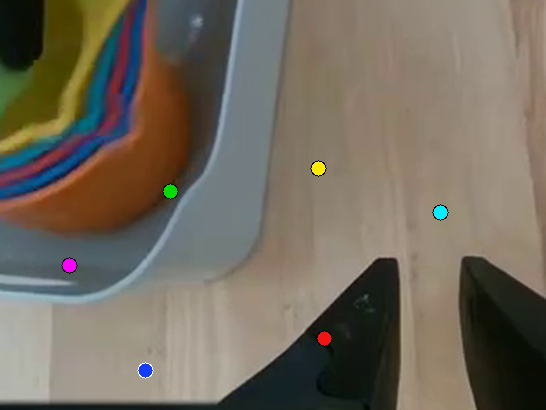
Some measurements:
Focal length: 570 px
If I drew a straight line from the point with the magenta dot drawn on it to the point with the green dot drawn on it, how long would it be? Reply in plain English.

About 4.9 centimeters.

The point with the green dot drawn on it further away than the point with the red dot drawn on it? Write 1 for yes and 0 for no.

1

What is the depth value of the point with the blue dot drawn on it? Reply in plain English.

Depth: 22.4 centimeters.

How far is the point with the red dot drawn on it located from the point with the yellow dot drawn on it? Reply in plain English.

Straight line: 14.6 centimeters.

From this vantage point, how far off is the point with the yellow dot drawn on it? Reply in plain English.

Somewhere near 21.6 centimeters.

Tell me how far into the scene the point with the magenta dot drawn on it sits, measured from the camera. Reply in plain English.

Close to 23.7 centimeters.

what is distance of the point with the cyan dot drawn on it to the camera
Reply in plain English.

Depth: 19.8 centimeters.

